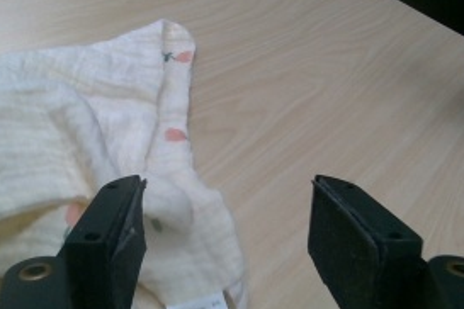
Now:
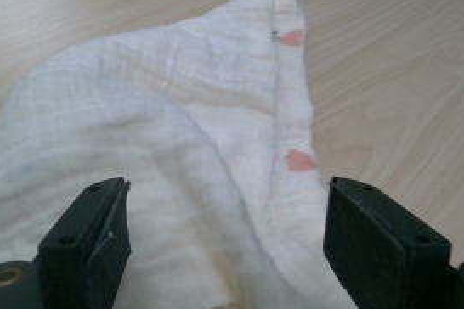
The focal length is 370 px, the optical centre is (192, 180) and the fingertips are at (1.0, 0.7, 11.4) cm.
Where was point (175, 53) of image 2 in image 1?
[82, 61]
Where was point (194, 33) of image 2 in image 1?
[100, 49]
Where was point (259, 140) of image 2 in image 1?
[141, 119]
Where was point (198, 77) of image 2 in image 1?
[97, 76]
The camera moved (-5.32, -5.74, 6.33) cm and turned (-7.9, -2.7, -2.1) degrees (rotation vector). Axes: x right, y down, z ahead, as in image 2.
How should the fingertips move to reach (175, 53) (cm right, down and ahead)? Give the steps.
In image 1: (82, 61)
Lens distortion: small
Without the rotation = (82, 61) rotated by (7.9, 2.7, 2.1) degrees = (101, 0)
Parallax in x = 101 − 175 = -74 px
Pixels from centre = 101 − 192 = -91 px
Depth = (focal length × move right − pixels from centre × move ahead) / parallax = (370 × (-5.32) − (-91) × 6.33) / (-74) = (-1968.4 − (-576.03)) / (-74) = -1392.37 / (-74) = 18.8 cm
Right of the camera = (x − centre x) × depth / focal length = (175 − 192) × 18.8 / 370 = -0.9 cm
Down from the camera = (y − centre y) × depth / focal length = (53 − 180) × 18.8 / 370 = -6.5 cm
From the fingertips = (right, down, depth) − fingertips = (-0.9, -6.5, 18.8) − (1.0, 0.7, 11.4) = (-1.9, -7.2, 7.4) cm
Is that point where the fingertips would close? no
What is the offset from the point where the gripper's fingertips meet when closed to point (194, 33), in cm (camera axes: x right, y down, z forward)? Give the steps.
In image 1: (100, 49)
Lens distortion: small
Without the rotation = (100, 49) rotated by (7.9, 2.7, 2.1) degrees = (119, -13)
Parallax in x = 119 − 194 = -75 px
Pixels from centre = 119 − 192 = -73 px
Depth = (focal length × move right − pixels from centre × move ahead) / parallax = (370 × (-5.32) − (-73) × 6.33) / (-75) = (-1968.4 − (-462.09)) / (-75) = -1506.31 / (-75) = 20.1 cm
Right of the camera = (x − centre x) × depth / focal length = (194 − 192) × 20.1 / 370 = 0.1 cm
Down from the camera = (y − centre y) × depth / focal length = (33 − 180) × 20.1 / 370 = -8.0 cm
From the fingertips = (right, down, depth) − fingertips = (0.1, -8.0, 20.1) − (1.0, 0.7, 11.4) = (-0.9, -8.7, 8.7) cm
Is that point where the fingertips would close? no
